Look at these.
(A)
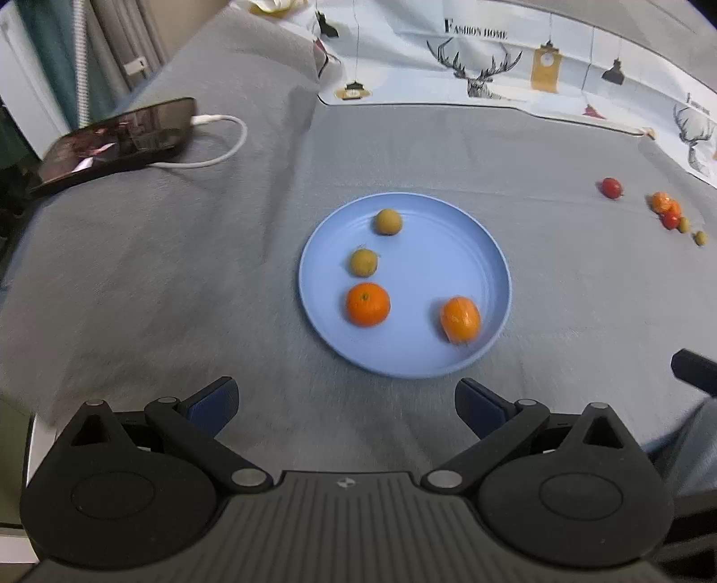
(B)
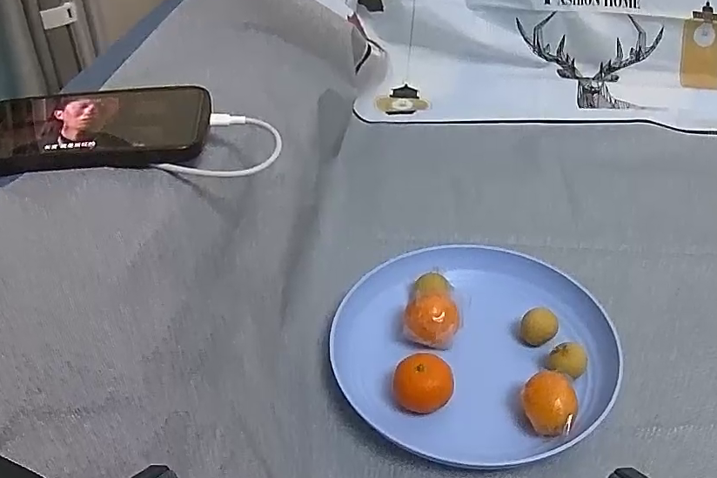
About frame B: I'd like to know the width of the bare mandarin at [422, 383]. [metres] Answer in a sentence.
Measured across, the bare mandarin at [422, 383] comes to 0.039 m.
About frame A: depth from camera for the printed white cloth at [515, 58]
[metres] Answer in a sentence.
The z-distance from the camera to the printed white cloth at [515, 58] is 0.462 m.
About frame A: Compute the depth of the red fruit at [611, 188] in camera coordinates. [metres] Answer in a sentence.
The distance from the camera to the red fruit at [611, 188] is 0.365 m.
